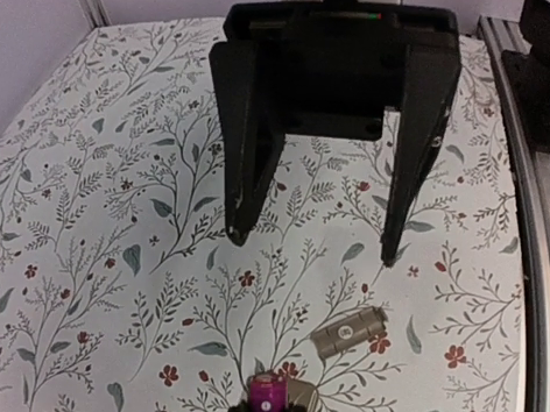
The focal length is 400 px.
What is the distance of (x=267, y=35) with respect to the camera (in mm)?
163

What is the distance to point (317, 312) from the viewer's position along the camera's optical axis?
31.1 cm

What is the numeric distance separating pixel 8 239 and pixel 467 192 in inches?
19.89

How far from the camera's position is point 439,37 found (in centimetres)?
13.9

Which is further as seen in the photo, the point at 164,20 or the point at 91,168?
the point at 164,20

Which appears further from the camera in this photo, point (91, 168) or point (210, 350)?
point (91, 168)

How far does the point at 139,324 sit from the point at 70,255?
11.7 centimetres

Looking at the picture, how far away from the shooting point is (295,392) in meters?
0.27

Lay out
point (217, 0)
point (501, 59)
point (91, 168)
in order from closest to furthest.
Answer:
point (91, 168) → point (501, 59) → point (217, 0)

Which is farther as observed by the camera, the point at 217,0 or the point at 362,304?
the point at 217,0

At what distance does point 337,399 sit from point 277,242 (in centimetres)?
14.6

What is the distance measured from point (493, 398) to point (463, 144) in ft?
0.86

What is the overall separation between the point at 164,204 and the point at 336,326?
0.21 meters

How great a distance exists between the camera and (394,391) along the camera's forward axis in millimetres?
265

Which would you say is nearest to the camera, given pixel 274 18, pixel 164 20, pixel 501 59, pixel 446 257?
pixel 274 18

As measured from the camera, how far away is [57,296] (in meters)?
0.34

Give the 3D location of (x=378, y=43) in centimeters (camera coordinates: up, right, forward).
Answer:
(6.2, 3.9, 14.0)

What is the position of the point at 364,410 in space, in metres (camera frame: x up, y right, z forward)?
(-0.149, 0.066, 0.260)

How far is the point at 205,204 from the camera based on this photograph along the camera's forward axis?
387 millimetres

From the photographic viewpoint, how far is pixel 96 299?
1.106ft

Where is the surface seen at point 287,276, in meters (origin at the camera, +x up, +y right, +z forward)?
(-0.059, 0.010, 0.332)

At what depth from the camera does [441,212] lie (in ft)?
1.16

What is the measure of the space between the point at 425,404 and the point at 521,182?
254mm
